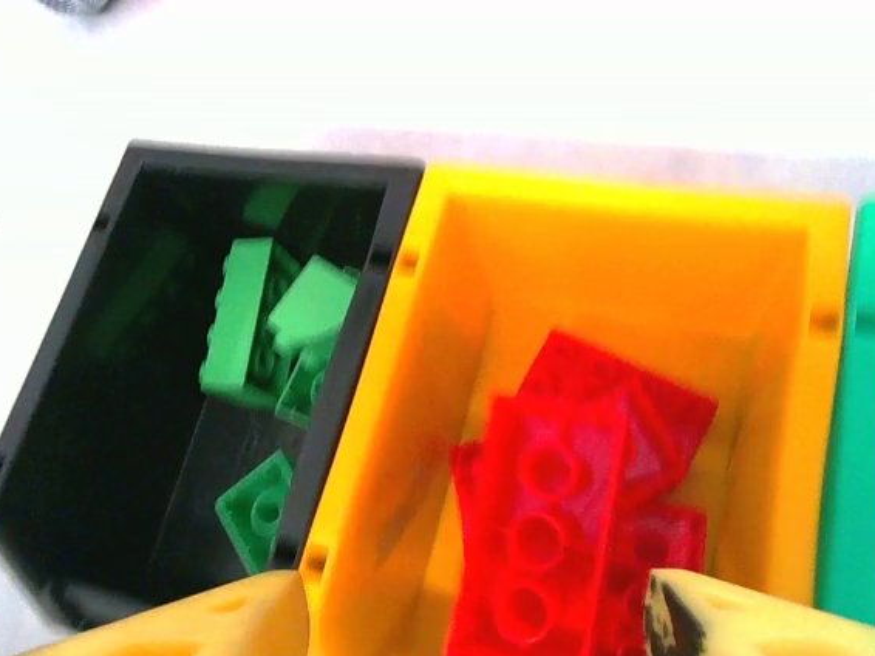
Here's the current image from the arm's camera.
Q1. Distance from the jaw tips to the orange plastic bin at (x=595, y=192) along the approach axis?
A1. roughly 11.0 cm

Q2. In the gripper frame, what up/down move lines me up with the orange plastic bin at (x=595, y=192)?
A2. 4.2 cm up

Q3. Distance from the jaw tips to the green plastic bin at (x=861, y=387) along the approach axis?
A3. roughly 5.8 cm

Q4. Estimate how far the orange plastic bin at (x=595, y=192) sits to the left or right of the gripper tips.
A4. 3.5 cm right

